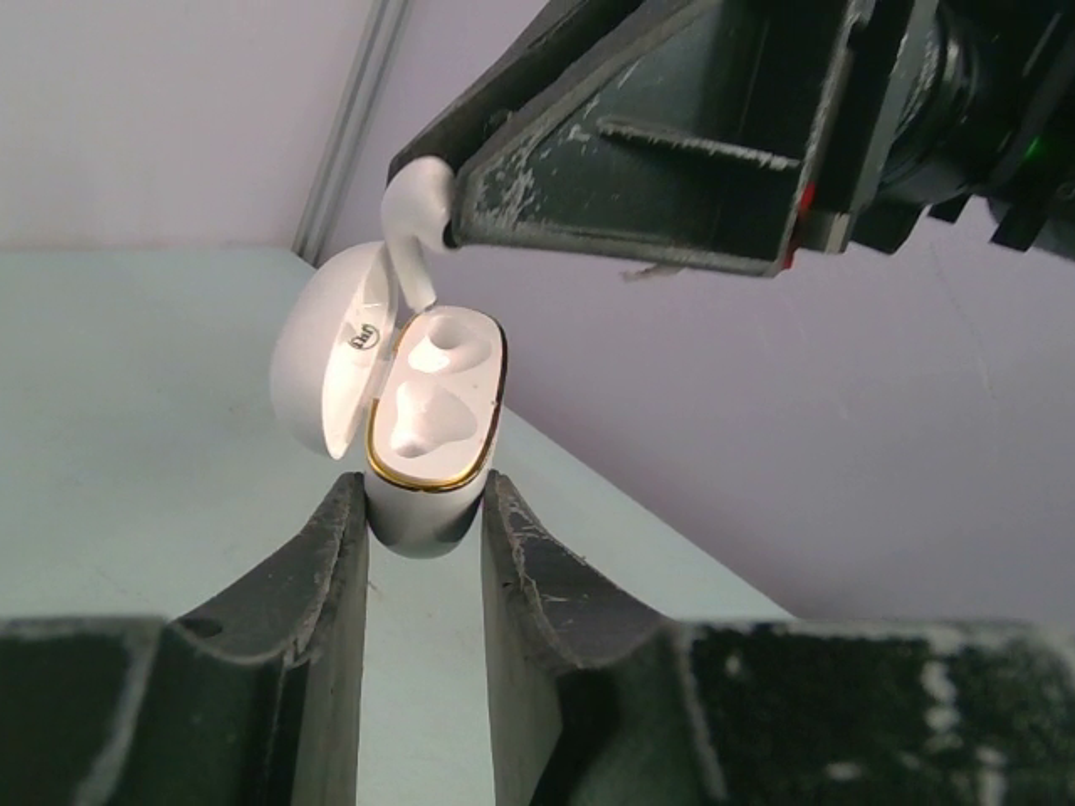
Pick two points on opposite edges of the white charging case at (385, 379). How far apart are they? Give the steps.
Physical size ≈ 4.4 cm
Edges: (301, 295), (483, 476)
Size in pixels = √((483 − 301)² + (476 − 295)²) = 257 px
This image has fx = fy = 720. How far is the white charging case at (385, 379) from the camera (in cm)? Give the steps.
Depth = focal length × physical size / size in pixels = 720 × 4.4 / 257 = 12.3 cm
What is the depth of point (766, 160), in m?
0.150
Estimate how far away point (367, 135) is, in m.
0.833
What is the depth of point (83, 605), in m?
0.355
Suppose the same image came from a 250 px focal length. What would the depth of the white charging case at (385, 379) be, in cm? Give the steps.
Depth = focal length × physical size / size in pixels = 250 × 4.4 / 257 = 4.3 cm
